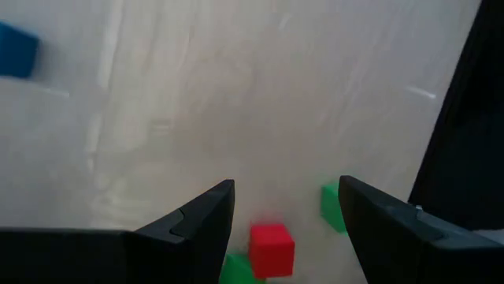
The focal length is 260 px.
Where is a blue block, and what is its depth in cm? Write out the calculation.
Pixel: (18, 42)
Edges: (19, 29), (19, 77)
Span in pixels = 77 − 29 = 48 px
True span ≈ 2.7 cm
Distance = focal length × true span / span in pixels = 260 × 2.7 / 48 = 14.6 cm
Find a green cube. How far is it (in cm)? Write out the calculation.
Pixel: (331, 213)
Edges: (327, 183), (335, 229)
Span in pixels = √((335 − 327)² + (229 − 183)²) = 47 px
True span ≈ 3.6 cm
Distance = focal length × true span / span in pixels = 260 × 3.6 / 47 = 19.9 cm
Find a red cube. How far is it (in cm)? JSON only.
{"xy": [272, 241], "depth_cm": 18.9}
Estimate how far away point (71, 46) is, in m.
0.165
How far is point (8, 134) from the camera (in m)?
0.166
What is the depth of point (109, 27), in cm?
16.7
